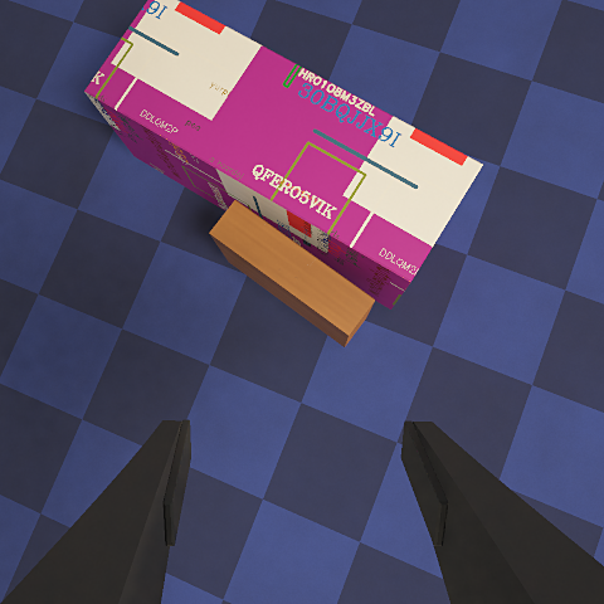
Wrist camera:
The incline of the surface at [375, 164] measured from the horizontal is 0 degrees.
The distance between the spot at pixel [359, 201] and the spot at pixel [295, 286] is 5.2 centimeters.
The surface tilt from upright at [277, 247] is 90 degrees.
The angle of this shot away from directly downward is 10 degrees.
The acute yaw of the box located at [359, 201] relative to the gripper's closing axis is 32 degrees.
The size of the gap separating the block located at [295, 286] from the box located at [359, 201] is 0.4 centimeters.
